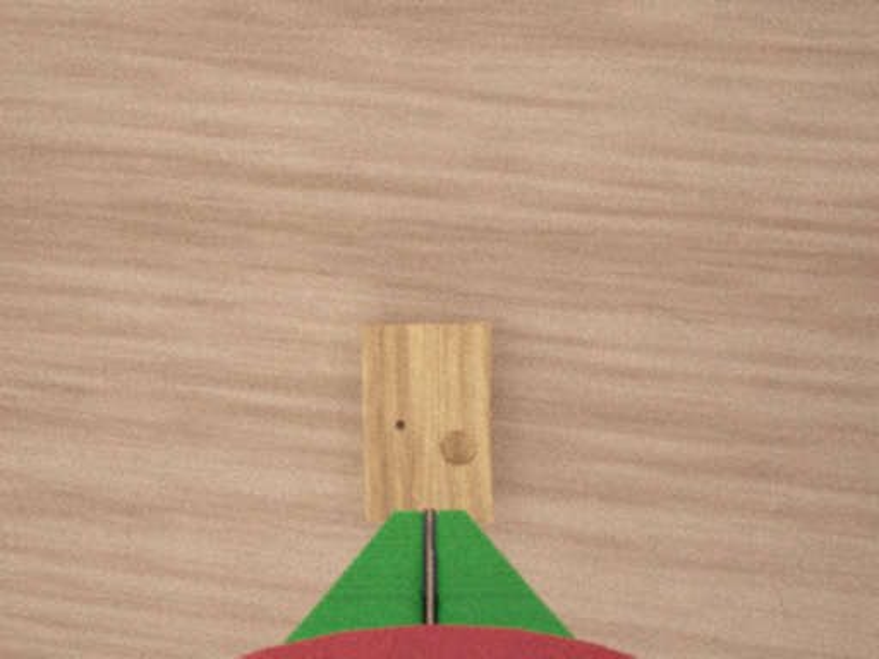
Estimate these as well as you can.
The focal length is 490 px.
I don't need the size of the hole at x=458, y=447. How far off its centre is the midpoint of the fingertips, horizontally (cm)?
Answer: ~1.2 centimeters
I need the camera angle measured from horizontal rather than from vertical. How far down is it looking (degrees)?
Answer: ~85°
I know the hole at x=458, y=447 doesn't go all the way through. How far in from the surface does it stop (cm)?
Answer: ~0.5 centimeters
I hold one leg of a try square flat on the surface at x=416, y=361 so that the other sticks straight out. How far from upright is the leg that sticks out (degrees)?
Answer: ~0°
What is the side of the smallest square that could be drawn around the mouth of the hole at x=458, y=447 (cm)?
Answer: ~1.6 centimeters
